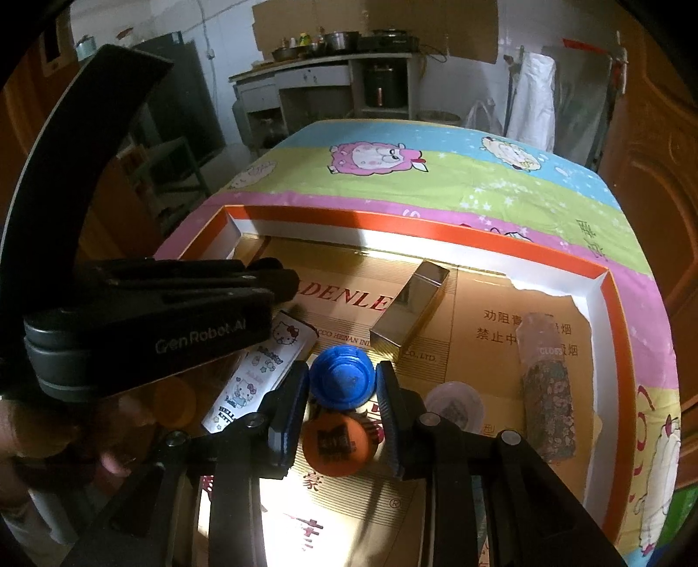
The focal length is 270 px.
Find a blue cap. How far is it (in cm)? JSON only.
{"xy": [343, 374], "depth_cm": 12.2}
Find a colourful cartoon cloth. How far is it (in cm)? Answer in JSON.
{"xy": [456, 175], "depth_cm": 24.6}
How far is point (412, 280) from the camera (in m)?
0.144
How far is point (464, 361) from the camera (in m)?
0.129
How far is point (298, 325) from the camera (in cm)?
13.6
